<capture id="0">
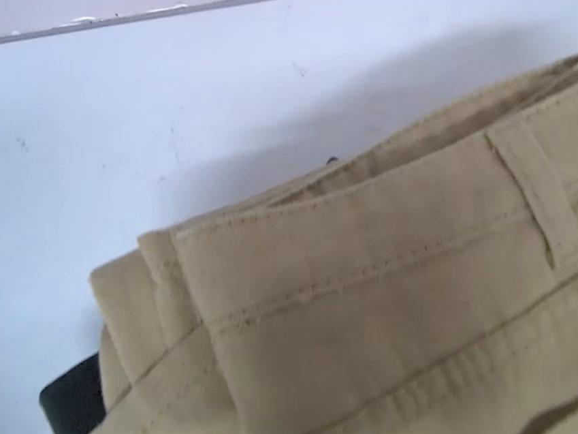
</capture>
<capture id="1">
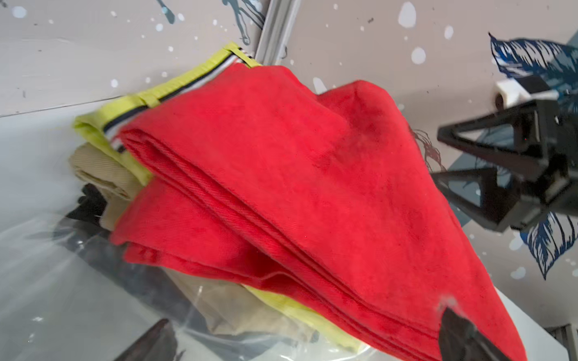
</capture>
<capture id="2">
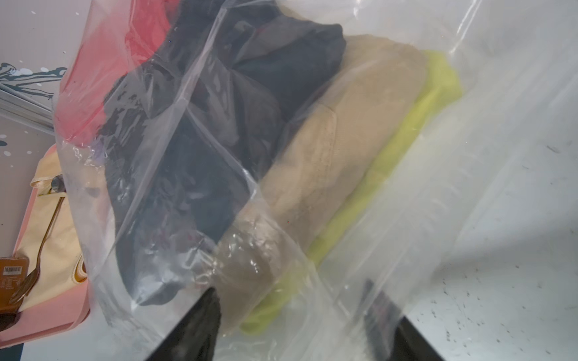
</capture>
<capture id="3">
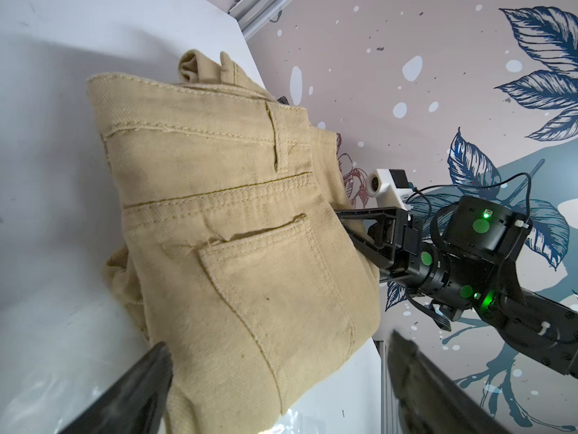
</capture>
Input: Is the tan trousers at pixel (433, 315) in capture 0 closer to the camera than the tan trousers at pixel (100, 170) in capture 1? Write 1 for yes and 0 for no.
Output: 1
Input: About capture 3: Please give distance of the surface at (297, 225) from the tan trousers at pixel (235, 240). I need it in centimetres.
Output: 6.3
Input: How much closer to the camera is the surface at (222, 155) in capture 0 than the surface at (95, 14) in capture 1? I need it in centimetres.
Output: 8.4
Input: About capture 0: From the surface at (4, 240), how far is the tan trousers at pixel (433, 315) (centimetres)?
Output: 24.3
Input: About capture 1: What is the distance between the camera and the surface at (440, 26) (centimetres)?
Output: 40.0
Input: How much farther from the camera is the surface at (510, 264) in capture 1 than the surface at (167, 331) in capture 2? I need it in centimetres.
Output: 25.9
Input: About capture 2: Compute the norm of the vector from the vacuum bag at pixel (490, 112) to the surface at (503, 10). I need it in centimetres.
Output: 10.7
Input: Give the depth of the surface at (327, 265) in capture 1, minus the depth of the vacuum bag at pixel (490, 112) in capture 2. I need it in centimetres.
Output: -4.5
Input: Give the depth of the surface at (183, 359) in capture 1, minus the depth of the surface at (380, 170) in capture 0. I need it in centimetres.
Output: 6.5
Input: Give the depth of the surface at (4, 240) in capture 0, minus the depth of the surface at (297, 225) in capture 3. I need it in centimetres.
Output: 7.9
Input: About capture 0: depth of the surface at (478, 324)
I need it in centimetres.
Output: 15.0
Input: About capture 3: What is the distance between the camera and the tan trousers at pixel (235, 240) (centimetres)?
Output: 14.9
